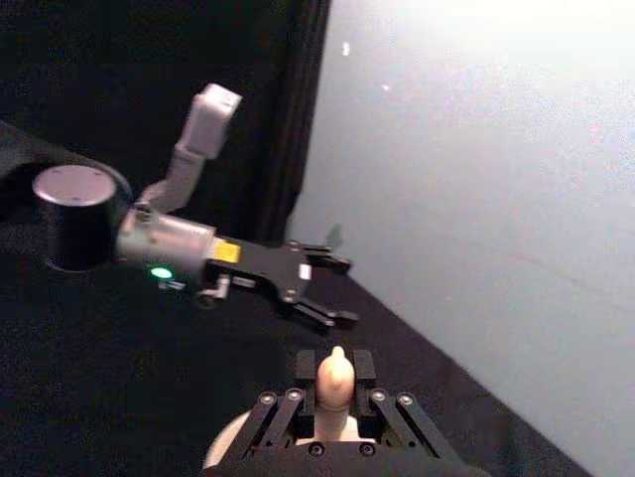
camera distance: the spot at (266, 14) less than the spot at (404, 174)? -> no
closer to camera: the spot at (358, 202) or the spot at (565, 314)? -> the spot at (565, 314)
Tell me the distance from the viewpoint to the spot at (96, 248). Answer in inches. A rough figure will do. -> 13 inches
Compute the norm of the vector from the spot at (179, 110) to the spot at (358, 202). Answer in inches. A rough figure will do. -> 18 inches
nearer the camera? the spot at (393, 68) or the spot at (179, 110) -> the spot at (393, 68)
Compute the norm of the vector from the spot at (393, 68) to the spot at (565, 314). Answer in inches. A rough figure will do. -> 20 inches
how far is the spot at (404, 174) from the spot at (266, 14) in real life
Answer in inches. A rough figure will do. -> 21 inches
